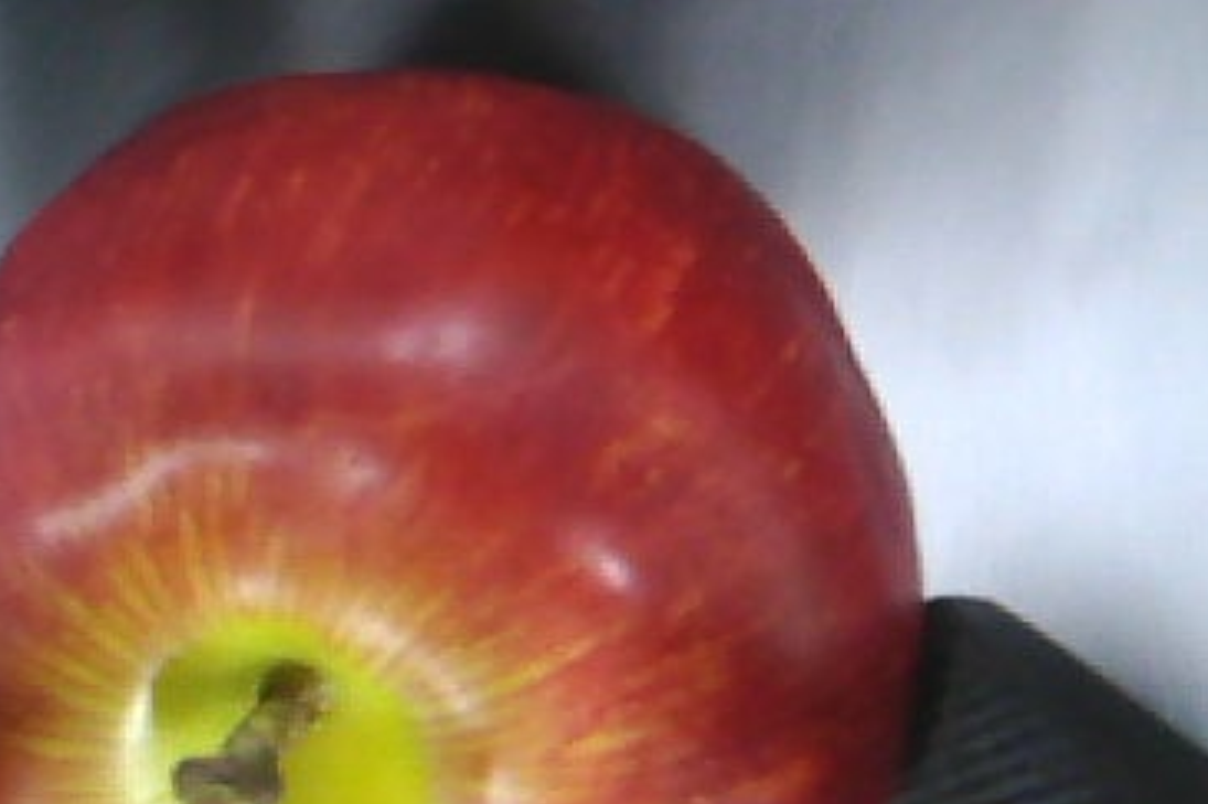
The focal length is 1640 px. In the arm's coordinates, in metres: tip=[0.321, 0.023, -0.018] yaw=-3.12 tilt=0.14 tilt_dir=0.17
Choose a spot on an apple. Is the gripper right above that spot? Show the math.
Apple: at (408, 646)
Spot straight below the gripper: (400, 730)
Error right in the picture ≈ 0.002 m
Error up in the picture ≈ 0.016 m
Picture right, in the arm's axes = (cos(yaw), sin(yaw)) = (cos(-3.12), sin(-3.12)) = (-1.000, -0.022)
Picture up, in the arm's axes = (-sin(yaw), cos(yaw)) = (0.022, -1.000)
Move = error right · picture right + error up · picture up = 0.002 · (-1.000, -0.022) + 0.016 · (0.022, -1.000) = (-0.002, -0.016) m
New position = tip + move = (0.321, 0.023) + (-0.002, -0.016) = (0.319, 0.007) m
Length of the move = √((-0.002)² + (-0.016)²) = 0.016 m
Lined up (within 0.02 m)? 0.016 < 0.02, so yes
